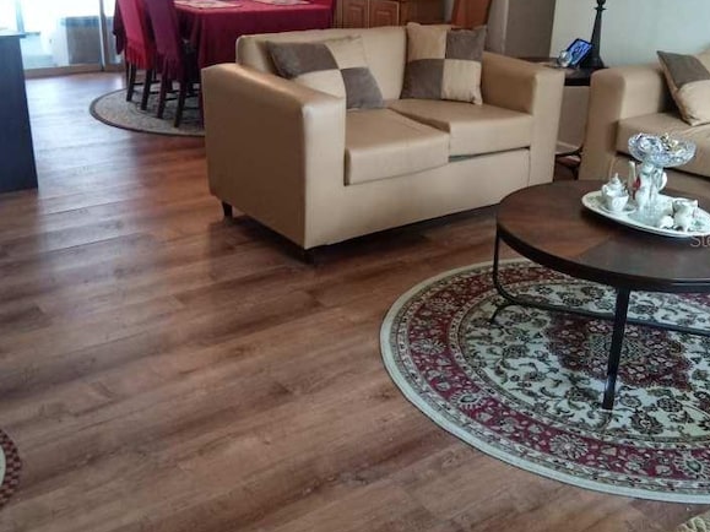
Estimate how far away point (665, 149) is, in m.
2.71
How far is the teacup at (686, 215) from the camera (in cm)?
255.5
